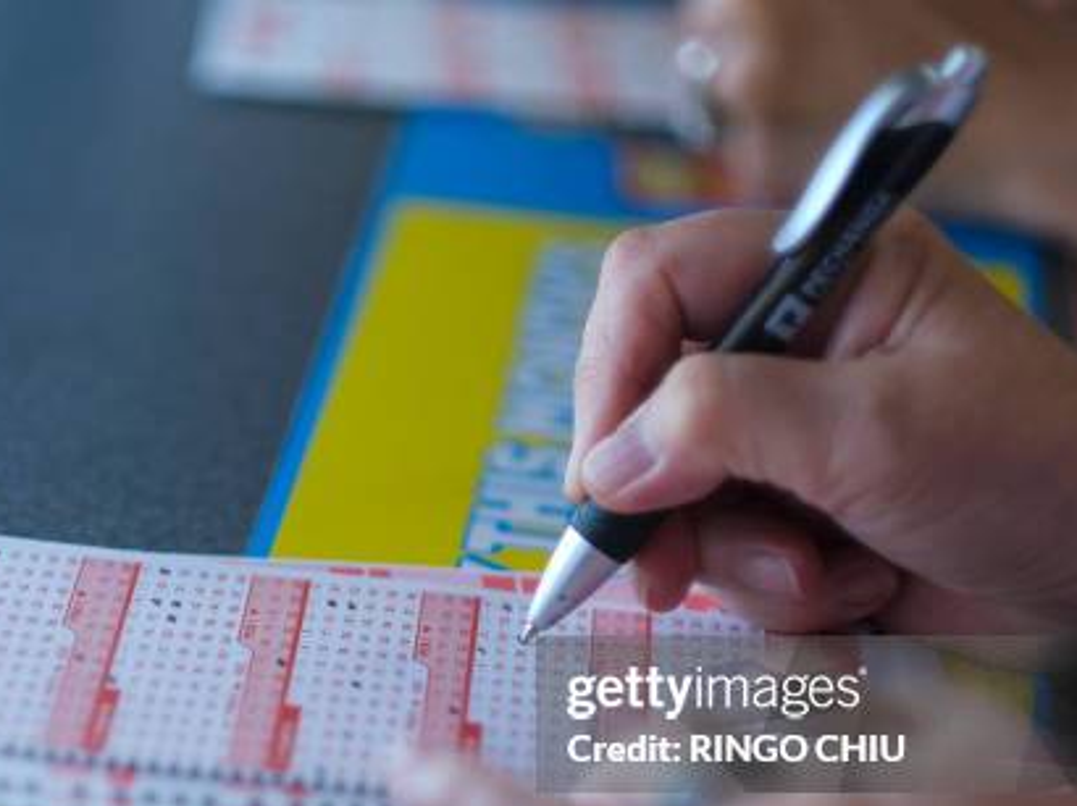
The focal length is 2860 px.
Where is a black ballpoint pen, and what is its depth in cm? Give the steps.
Position in the image: (794, 282)
Edge pixels: (526, 639), (967, 45)
Size in the image = √((967 − 526)² + (639 − 45)²) = 740 px
True size ≈ 13.0 cm
Depth = focal length × true size ÷ size in the image = 2860 × 13.0 ÷ 740 = 50.2 cm
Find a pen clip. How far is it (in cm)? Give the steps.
Position in the image: (878, 119)
Edge pixels: (773, 240), (975, 48)
Size in the image = √((975 − 773)² + (240 − 48)²) = 279 px
True size ≈ 4.8 cm
Depth = focal length × true size ÷ size in the image = 2860 × 4.8 ÷ 279 = 49.2 cm
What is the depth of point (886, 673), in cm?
52.2
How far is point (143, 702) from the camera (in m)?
0.495
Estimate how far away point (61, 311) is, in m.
0.619
